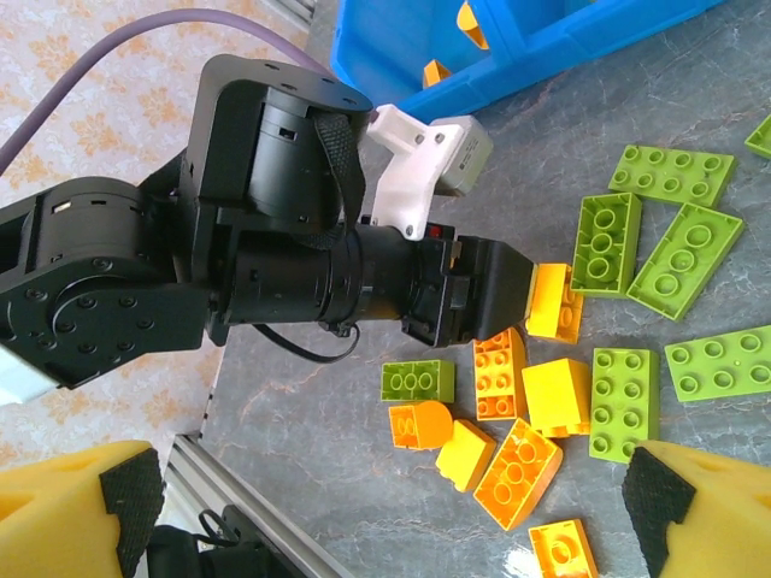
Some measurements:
[request] Would moving the green lego at column 667, row 175 rightward in the camera view bring it horizontally closer to the small green brick at column 411, row 379?
[reply] no
[request] If this photo were printed as a transparency, would the green lego at column 667, row 175 appear on the right or left when viewed face-down?
[reply] left
